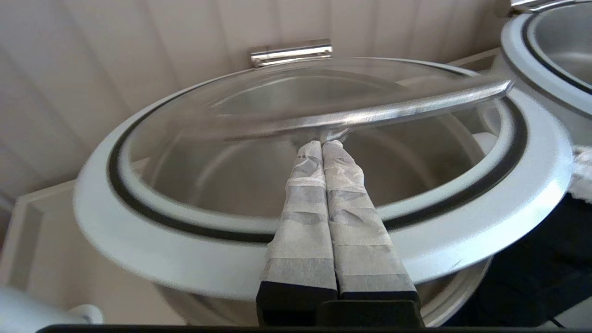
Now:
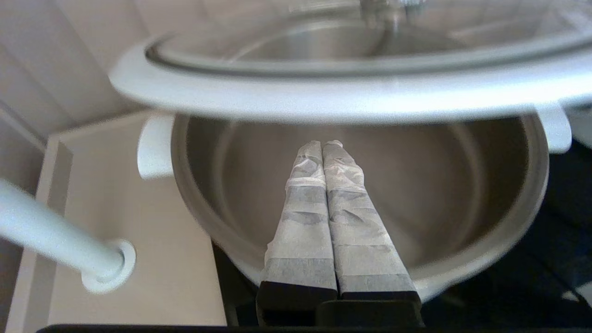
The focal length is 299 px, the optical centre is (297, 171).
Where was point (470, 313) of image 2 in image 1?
out of view
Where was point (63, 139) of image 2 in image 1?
[32, 201]
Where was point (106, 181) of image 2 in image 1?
[75, 241]
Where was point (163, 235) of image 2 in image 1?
[132, 296]
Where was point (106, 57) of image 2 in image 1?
[77, 118]
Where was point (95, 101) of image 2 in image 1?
[66, 159]
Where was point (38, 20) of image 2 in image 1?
[7, 90]
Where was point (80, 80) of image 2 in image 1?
[51, 141]
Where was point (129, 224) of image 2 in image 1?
[98, 286]
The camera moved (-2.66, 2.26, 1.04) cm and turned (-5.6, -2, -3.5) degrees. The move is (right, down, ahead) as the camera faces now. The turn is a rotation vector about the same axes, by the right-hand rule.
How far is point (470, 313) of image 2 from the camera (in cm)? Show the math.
Same point in image 1: out of view, so can't triangulate
Depth by eye ≈ 28.4 cm
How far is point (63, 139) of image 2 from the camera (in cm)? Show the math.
Same point in image 1: (32, 201)
Lens distortion: small
Without the rotation = (32, 201) rotated by (5.6, 2, 3.5) degrees = (50, 156)
Disparity in y = 156 − 139 = 17 px
Pixels from centre = 156 − 171 = -15 px
Depth = (focal length × move down − pixels from centre × move ahead) ÷ disparity = (299 × 2.26 − (-15) × 1.04) ÷ 17 = (675.74 − (-15.6)) ÷ 17 = 691.34 ÷ 17 = 40.7 cm
